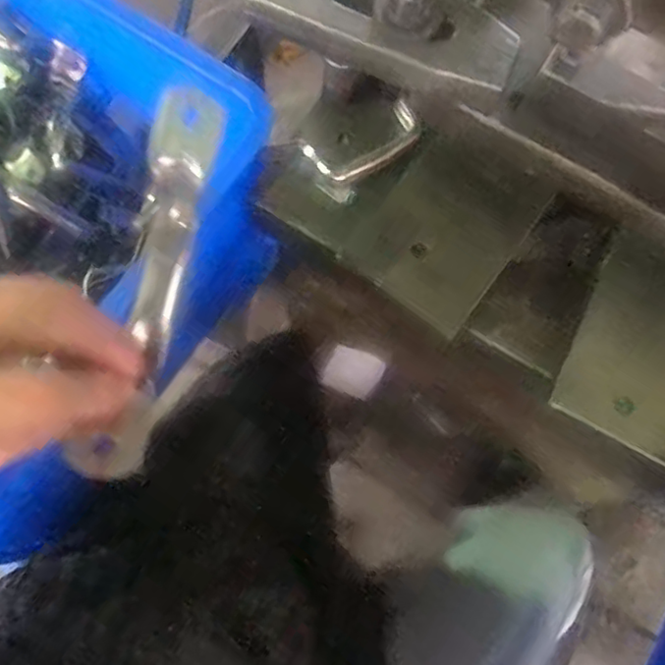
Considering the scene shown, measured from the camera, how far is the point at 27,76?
447 mm

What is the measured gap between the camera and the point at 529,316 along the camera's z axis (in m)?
0.38

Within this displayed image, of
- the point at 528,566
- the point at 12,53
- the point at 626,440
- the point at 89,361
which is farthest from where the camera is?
the point at 528,566

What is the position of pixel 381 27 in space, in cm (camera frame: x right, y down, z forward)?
(2.8, -17.2, 34.4)

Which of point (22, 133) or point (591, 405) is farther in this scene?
point (22, 133)

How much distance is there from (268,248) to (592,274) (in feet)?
0.77

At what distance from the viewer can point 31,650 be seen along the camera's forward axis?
1.221ft

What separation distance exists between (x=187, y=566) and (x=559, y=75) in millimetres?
375

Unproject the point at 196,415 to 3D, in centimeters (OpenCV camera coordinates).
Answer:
(-10.7, 6.5, 49.9)

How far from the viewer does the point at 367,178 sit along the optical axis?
38.1cm

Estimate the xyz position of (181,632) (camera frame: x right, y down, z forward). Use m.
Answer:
(-0.090, 0.177, 0.382)

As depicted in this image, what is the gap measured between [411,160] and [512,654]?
0.37m

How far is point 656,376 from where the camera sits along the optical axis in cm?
34.5

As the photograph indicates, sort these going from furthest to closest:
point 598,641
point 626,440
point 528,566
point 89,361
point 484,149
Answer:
point 598,641
point 528,566
point 484,149
point 626,440
point 89,361

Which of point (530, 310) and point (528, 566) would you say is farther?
point (528, 566)

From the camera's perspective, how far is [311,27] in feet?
1.15

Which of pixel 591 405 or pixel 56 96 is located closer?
pixel 591 405

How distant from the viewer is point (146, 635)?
1.246 ft

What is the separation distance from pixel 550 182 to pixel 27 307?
0.31 m

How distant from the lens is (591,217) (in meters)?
0.37

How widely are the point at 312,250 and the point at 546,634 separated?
1.179ft

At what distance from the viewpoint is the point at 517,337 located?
1.252 feet
